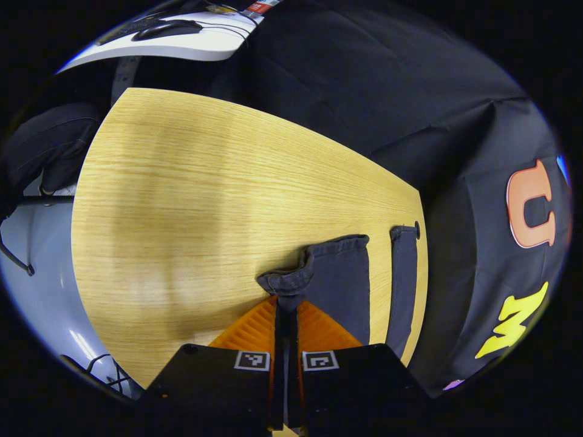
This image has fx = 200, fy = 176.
Which is closer to where the photo was taken from, the spot at pixel [401, 101] or the spot at pixel [336, 203]?
the spot at pixel [336, 203]
Which one is farther, camera-wise: the spot at pixel [435, 319] or the spot at pixel [359, 194]?
the spot at pixel [435, 319]
Is the distance from the camera to the spot at pixel [414, 118] greater than the distance to the spot at pixel [371, 226]?
yes
distance from the spot at pixel [414, 118] to the spot at pixel [359, 194]?
about 532 mm
How much distance separates the camera from the spot at pixel [221, 200]?
about 146 mm
